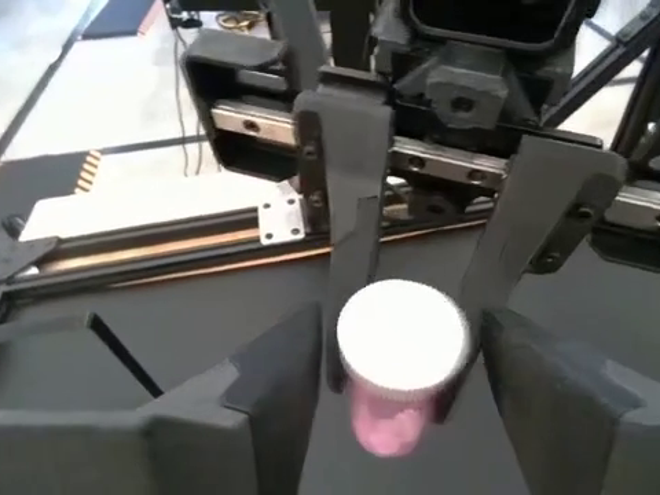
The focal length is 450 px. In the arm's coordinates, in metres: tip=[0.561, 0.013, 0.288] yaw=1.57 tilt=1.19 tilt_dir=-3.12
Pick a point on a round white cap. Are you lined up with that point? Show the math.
Round white cap: at (400, 333)
Going straight down, the gripper lands at: (400, 329)
Offset right in the picture ≈ -0.001 m
Offset up in the picture ≈ -0.011 m
Picture right, in the arm's axes = (cos(yaw), sin(yaw)) = (cos(1.57), sin(1.57)) = (0.001, 1.000)
Picture up, in the arm's axes = (-sin(yaw), cos(yaw)) = (-1.000, 0.001)
Move = offset right * picture right + offset up * picture up = -0.001 * (0.001, 1.000) + (-0.011) * (-1.000, 0.001) = (0.011, -0.001) m
Target = tip + move = (0.561, 0.013) + (0.011, -0.001) = (0.572, 0.012) m
Distance to move = sqrt(0.011^2 + (-0.001)^2) = 0.011 m
Lined up (within 0.02 m)? 0.011 < 0.02, so yes
